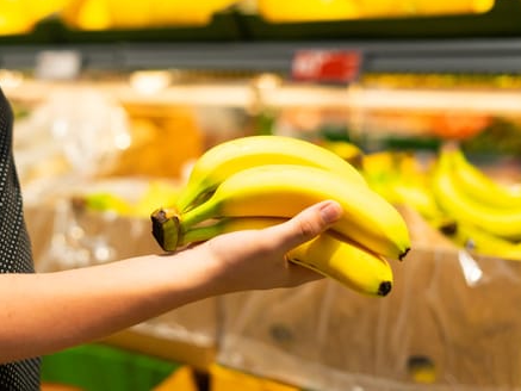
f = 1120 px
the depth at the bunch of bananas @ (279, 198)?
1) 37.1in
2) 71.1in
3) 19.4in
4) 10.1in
1

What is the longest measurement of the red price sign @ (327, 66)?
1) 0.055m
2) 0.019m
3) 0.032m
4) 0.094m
4

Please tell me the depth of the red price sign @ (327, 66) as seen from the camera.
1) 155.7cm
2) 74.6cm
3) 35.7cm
1

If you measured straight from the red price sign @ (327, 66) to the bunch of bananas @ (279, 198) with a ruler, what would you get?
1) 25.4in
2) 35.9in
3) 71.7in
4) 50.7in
1

